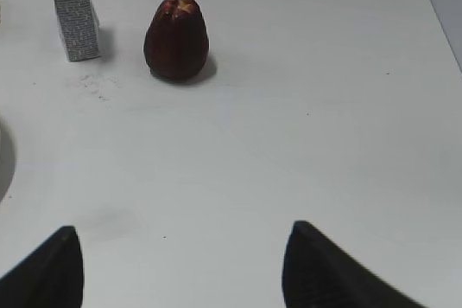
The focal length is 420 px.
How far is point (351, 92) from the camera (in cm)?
49.6
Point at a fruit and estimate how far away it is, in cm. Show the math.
Position in the image: (175, 38)
Edges: (144, 40), (208, 40)
Apparent size = 208 - 144 = 64 px
Physical size ≈ 7.4 cm
Distance from the camera = focal length · physical size / apparent size = 420 · 7.4 / 64 = 48.6 cm
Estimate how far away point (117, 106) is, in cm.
49.1
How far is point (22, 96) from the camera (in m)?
0.505
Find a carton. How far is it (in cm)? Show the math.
Position in the image: (75, 16)
Edges: (58, 21), (95, 13)
Apparent size = √((95 - 58)² + (21 - 13)²) = 38 px
Physical size ≈ 4.4 cm
Distance from the camera = focal length · physical size / apparent size = 420 · 4.4 / 38 = 48.6 cm
